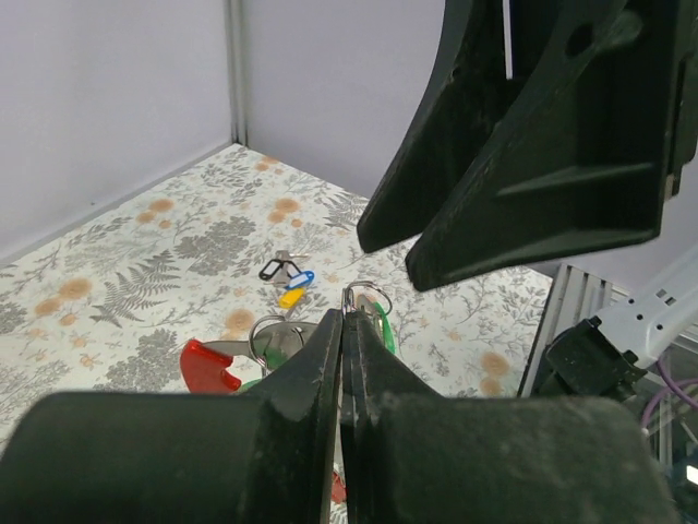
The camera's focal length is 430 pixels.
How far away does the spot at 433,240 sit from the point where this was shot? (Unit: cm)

That's 12.6 cm.

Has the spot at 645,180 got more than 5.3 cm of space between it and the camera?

Yes

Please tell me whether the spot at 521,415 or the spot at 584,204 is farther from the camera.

It's the spot at 584,204.

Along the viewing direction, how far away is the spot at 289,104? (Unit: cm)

87.1 cm, roughly.

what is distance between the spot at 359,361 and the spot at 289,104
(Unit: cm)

My estimate is 86.3 cm.

